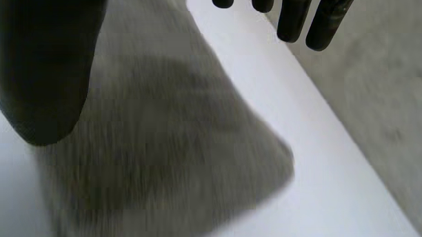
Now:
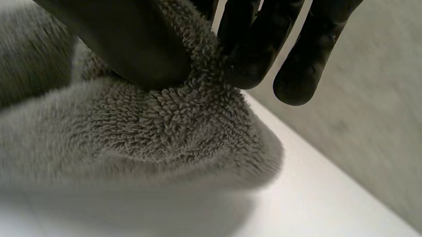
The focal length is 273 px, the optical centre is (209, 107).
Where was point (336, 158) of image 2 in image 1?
[377, 163]
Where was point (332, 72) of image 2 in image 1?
[407, 73]
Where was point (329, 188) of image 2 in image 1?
[363, 192]
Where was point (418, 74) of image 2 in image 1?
out of view
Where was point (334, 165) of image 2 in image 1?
[371, 168]
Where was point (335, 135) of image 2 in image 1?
[384, 139]
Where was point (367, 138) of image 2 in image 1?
[419, 154]
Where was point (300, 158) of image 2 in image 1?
[342, 154]
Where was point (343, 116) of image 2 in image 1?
[402, 123]
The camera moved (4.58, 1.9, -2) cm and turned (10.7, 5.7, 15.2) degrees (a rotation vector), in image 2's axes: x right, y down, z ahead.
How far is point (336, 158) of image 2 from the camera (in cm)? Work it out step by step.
Same point in image 1: (377, 163)
Lens distortion: small
With the camera's turn undone = (377, 163) rotated by (-10.7, -5.7, -15.2) degrees = (363, 170)
Shift in x = 363 - 336 = 27 px
Pixels from centre = 363 - 209 = 154 px
Depth = (focal length × move right - pixels from centre × move ahead) / shift = (273 × 4.58 - 154 × (-2)) / 27 = (1250.34 - (-308)) / 27 = 1558.34 / 27 = 57.7 cm
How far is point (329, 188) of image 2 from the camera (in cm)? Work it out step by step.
Same point in image 1: (363, 192)
Lens distortion: small
With the camera's turn undone = (363, 192) rotated by (-10.7, -5.7, -15.2) degrees = (361, 203)
Shift in x = 361 - 329 = 32 px
Pixels from centre = 361 - 209 = 152 px
Depth = (focal length × move right - pixels from centre × move ahead) / shift = (273 × 4.58 - 152 × (-2)) / 32 = (1250.34 - (-304)) / 32 = 1554.34 / 32 = 48.6 cm
